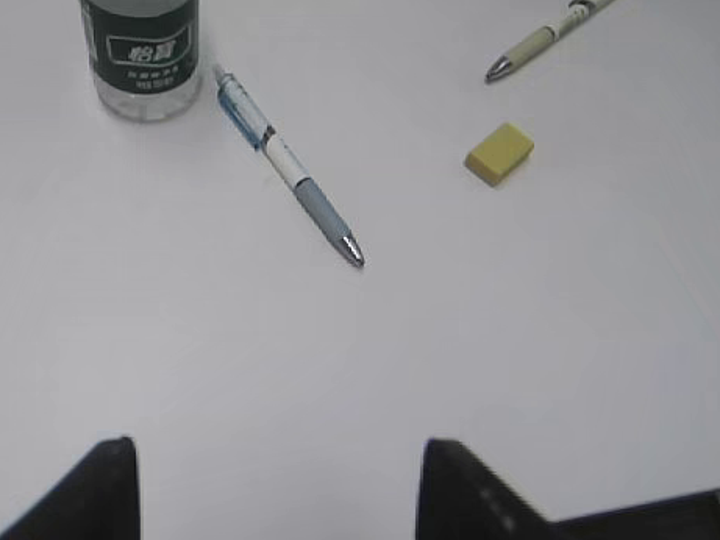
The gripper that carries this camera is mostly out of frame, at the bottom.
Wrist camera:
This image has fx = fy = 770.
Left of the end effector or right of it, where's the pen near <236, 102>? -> left
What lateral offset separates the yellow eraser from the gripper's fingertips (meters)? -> 0.129 to the right
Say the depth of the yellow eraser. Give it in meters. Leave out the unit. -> 0.419
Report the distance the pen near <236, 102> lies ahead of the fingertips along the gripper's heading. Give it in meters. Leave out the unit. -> 0.335
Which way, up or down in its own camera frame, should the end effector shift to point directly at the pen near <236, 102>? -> up
